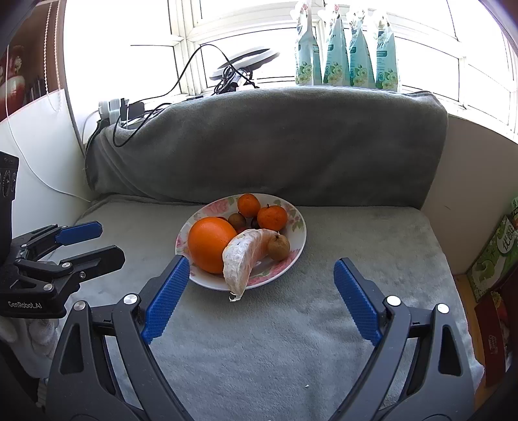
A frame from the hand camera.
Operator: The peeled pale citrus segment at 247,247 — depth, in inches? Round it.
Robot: 8 inches
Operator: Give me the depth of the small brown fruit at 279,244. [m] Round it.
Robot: 0.22 metres
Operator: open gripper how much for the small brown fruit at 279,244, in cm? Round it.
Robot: 3 centimetres
